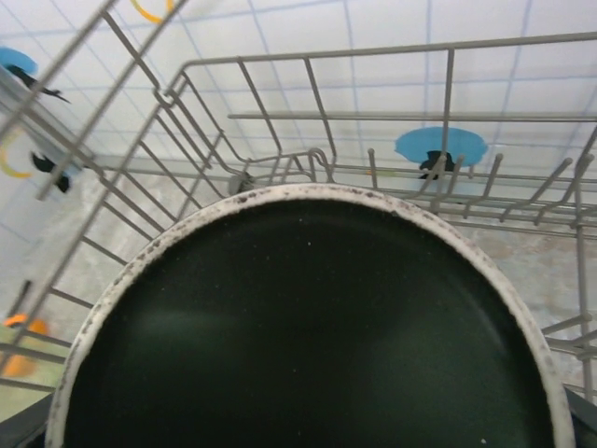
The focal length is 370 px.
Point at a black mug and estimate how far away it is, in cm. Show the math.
Pixel: (308, 327)
Endpoints: (88, 315), (531, 315)
Size in the image = 531 - 88 = 443 px
True size ≈ 7.4 cm
Depth = focal length · true size / size in the image = 370 · 7.4 / 443 = 6.2 cm
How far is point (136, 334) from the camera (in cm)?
6.1
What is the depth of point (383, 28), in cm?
28.5
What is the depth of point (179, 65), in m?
0.39
